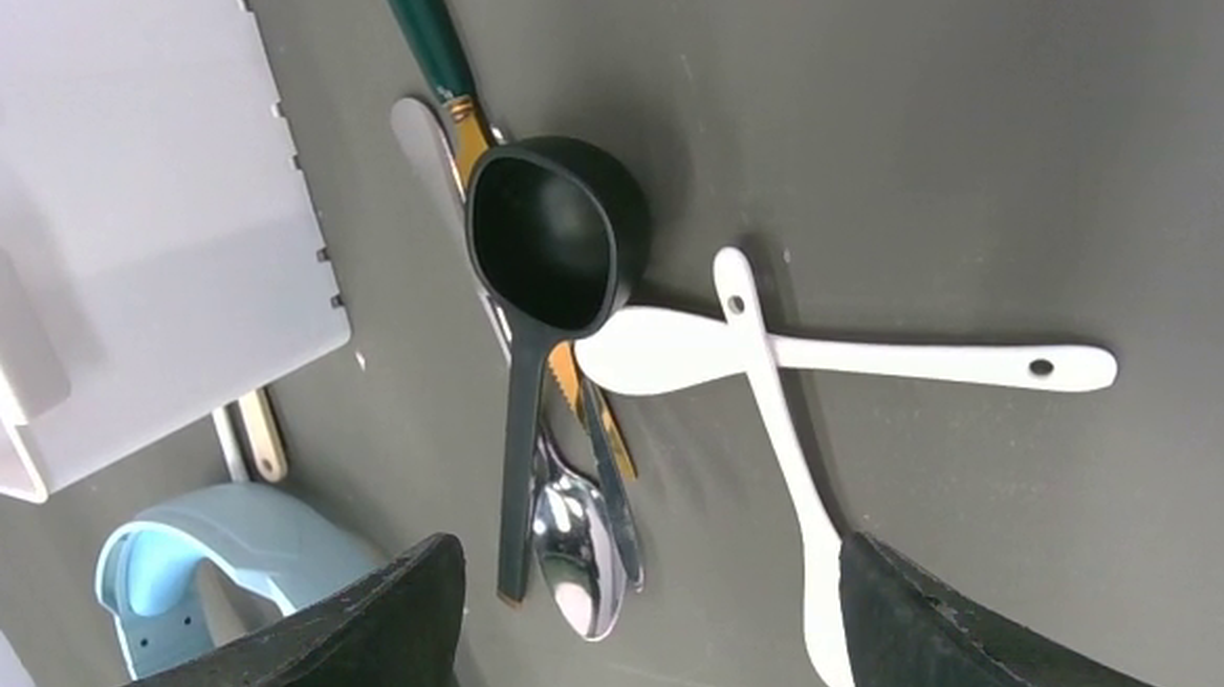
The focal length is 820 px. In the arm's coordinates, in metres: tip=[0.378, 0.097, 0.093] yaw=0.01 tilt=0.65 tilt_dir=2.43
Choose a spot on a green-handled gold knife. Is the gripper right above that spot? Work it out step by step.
Green-handled gold knife: at (422, 15)
Going straight down, the gripper lands at: (802, 404)
Gap right in the picture ≈ -0.106 m
Gap up in the picture ≈ 0.088 m
Picture right, in the arm's axes = (cos(yaw), sin(yaw)) = (cos(0.01), sin(0.01)) = (1.000, 0.010)
Picture up, in the arm's axes = (-sin(yaw), cos(yaw)) = (-0.010, 1.000)
Move = gap right * picture right + gap up * picture up = -0.106 * (1.000, 0.010) + 0.088 * (-0.010, 1.000) = (-0.107, 0.087) m
Target = tip + move = (0.378, 0.097) + (-0.107, 0.087) = (0.271, 0.184) m
Length of the move = sqrt((-0.107)^2 + 0.087^2) = 0.138 m
Lined up (within 0.02 m)? 0.138 >= 0.02, so no
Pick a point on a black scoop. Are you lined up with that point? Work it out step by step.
Black scoop: at (550, 233)
Going straight down, the gripper lands at: (802, 404)
Gap right in the picture ≈ -0.066 m
Gap up in the picture ≈ 0.039 m
Picture right, in the arm's axes = (cos(yaw), sin(yaw)) = (cos(0.01), sin(0.01)) = (1.000, 0.010)
Picture up, in the arm's axes = (-sin(yaw), cos(yaw)) = (-0.010, 1.000)
Move = gap right * picture right + gap up * picture up = -0.066 * (1.000, 0.010) + 0.039 * (-0.010, 1.000) = (-0.066, 0.038) m
Target = tip + move = (0.378, 0.097) + (-0.066, 0.038) = (0.312, 0.135) m
Length of the move = sqrt((-0.066)^2 + 0.038^2) = 0.076 m
Lined up (within 0.02 m)? 0.076 >= 0.02, so no
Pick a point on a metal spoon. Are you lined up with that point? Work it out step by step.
Metal spoon: at (577, 545)
Going straight down, the gripper lands at: (802, 404)
Gap right in the picture ≈ -0.066 m
Gap up in the picture ≈ -0.059 m
Picture right, in the arm's axes = (cos(yaw), sin(yaw)) = (cos(0.01), sin(0.01)) = (1.000, 0.010)
Picture up, in the arm's axes = (-sin(yaw), cos(yaw)) = (-0.010, 1.000)
Move = gap right * picture right + gap up * picture up = -0.066 * (1.000, 0.010) + (-0.059) * (-0.010, 1.000) = (-0.065, -0.060) m
Target = tip + move = (0.378, 0.097) + (-0.065, -0.060) = (0.313, 0.037) m
Length of the move = sqrt((-0.065)^2 + (-0.060)^2) = 0.088 m
Lined up (within 0.02 m)? 0.088 >= 0.02, so no
